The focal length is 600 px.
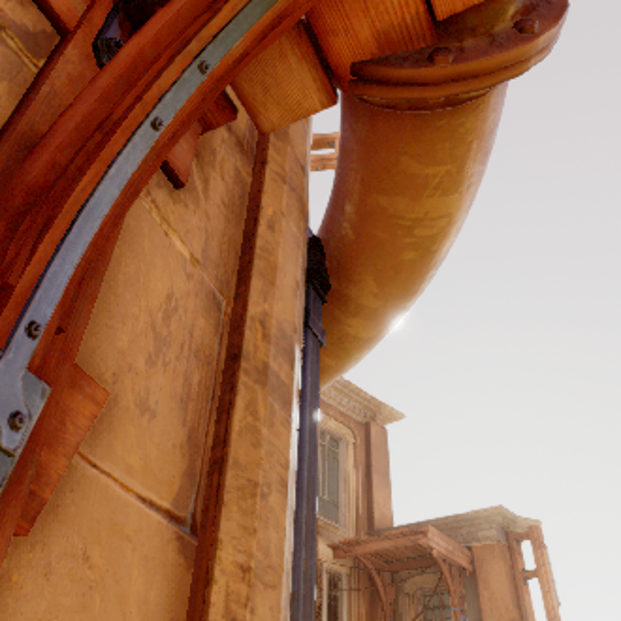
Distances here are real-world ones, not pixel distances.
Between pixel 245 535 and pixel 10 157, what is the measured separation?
37.4 inches

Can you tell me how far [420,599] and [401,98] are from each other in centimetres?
1664

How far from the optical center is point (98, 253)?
107cm

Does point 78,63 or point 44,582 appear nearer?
point 44,582

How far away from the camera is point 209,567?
1.28m

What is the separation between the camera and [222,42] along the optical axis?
118 cm

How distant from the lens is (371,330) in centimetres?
267

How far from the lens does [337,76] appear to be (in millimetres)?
1716

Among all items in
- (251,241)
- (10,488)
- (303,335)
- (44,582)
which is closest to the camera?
(10,488)

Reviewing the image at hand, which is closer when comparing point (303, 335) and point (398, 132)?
point (398, 132)

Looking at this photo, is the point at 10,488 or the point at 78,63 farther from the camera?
the point at 78,63

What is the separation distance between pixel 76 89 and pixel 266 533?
1105 millimetres

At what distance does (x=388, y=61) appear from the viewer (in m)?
1.66

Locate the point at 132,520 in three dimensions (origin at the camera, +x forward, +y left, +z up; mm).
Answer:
(1178, 361, -417)

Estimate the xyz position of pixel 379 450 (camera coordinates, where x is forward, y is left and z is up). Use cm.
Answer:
(1859, -183, -408)

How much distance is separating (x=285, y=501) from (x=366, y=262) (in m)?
1.07

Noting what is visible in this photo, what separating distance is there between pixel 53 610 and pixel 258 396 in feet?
2.50

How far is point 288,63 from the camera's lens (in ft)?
5.52

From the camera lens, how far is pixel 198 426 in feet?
4.86

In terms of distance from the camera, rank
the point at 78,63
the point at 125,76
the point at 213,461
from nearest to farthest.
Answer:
the point at 125,76
the point at 78,63
the point at 213,461

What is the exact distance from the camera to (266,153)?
7.24ft

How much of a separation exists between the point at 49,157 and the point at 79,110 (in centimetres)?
13

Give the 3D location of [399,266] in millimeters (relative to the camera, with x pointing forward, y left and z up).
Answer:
(2353, -314, 173)
